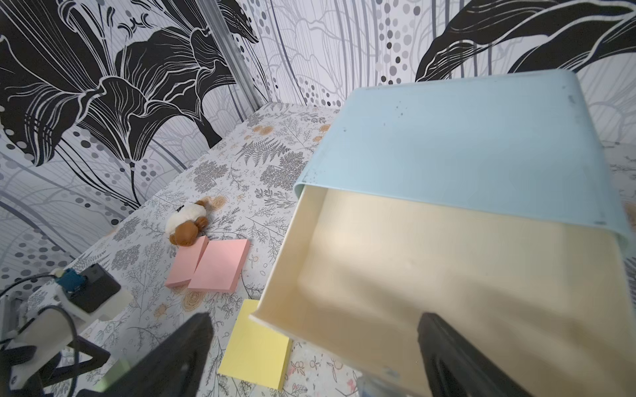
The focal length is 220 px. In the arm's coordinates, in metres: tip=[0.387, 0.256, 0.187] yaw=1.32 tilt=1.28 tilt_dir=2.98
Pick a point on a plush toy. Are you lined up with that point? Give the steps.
Plush toy: at (186, 222)
Spot straight below the gripper: (320, 330)
Offset right in the image ≈ -0.280 m
Offset up in the image ≈ 0.225 m
Image right, in the arm's axes = (cos(yaw), sin(yaw)) = (cos(1.32), sin(1.32)) = (0.248, 0.969)
Image up, in the arm's axes = (-sin(yaw), cos(yaw)) = (-0.969, 0.248)
Move = offset right · image right + offset up · image up = -0.280 · (0.248, 0.969) + 0.225 · (-0.969, 0.248) = (-0.287, -0.216) m
Target = tip + move = (0.387, 0.256) + (-0.287, -0.216) = (0.100, 0.040) m
Distance to move = √((-0.287)² + (-0.216)²) = 0.359 m
Lined up (within 0.02 m)? 0.359 ≥ 0.02, so no
